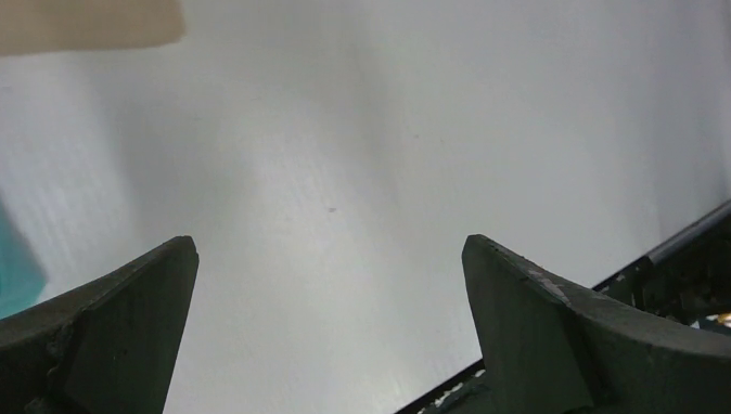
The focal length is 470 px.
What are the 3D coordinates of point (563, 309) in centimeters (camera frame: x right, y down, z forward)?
(3.7, 1.9, 9.1)

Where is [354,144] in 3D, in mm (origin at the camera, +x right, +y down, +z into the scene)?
(-7, -37, 274)

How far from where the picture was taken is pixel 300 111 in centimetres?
25.6

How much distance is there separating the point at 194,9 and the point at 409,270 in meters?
0.20

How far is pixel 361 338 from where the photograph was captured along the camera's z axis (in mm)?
301

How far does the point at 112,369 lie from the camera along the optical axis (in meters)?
0.09

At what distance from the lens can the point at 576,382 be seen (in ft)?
0.28

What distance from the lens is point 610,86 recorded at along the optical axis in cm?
35.6

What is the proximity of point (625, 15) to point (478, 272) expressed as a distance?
311mm

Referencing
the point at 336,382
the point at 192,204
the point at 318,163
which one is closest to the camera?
the point at 192,204

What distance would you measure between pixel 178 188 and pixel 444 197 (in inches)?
6.47

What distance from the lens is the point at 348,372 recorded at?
0.989 feet

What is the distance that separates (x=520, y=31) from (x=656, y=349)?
0.29m

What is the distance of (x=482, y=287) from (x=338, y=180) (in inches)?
6.00

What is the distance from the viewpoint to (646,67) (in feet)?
1.22

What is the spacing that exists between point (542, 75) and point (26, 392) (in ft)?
1.10

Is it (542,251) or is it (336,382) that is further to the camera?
(542,251)

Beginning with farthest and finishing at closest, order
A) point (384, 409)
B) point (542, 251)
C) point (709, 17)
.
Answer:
point (709, 17), point (542, 251), point (384, 409)

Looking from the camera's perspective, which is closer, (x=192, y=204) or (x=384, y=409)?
(x=192, y=204)

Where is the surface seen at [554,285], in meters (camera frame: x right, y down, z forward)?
(0.040, 0.017, 0.103)

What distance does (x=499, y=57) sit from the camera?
0.31 metres

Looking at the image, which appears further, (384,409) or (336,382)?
(384,409)

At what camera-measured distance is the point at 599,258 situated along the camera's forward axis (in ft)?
1.27
